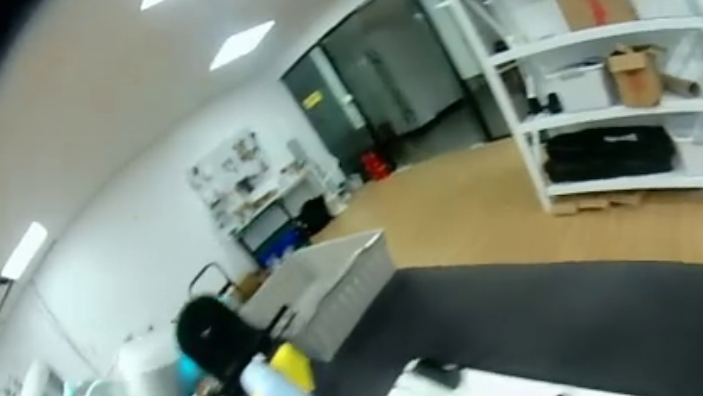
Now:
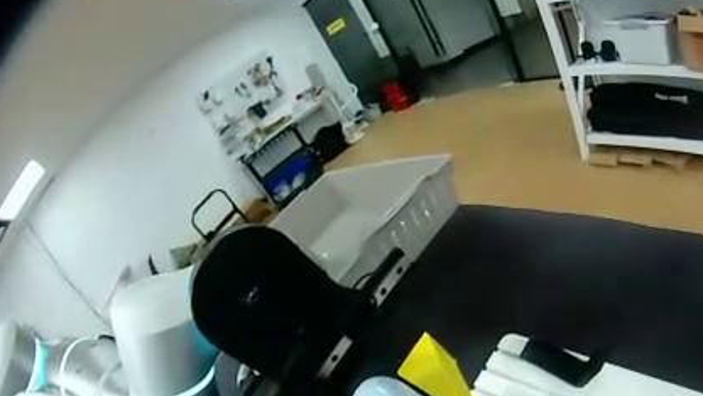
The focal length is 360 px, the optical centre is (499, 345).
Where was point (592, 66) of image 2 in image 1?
[541, 121]
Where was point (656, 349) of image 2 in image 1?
[515, 357]
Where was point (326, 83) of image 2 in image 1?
[308, 157]
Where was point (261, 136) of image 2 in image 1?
[250, 210]
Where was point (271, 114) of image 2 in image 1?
[258, 188]
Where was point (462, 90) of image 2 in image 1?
[435, 155]
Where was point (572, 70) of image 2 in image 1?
[522, 127]
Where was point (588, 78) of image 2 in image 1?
[542, 132]
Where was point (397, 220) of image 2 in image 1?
[342, 286]
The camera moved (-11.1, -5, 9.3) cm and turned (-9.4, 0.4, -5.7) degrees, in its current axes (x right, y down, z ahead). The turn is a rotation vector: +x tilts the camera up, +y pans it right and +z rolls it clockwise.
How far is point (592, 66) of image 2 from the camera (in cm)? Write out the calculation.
Match in image 1: (541, 121)
Lens distortion: too large to triangulate
Depth ≈ 124.2 cm
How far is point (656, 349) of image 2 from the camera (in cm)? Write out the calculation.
Match in image 1: (515, 357)
Lens distortion: too large to triangulate
Depth ≈ 27.1 cm
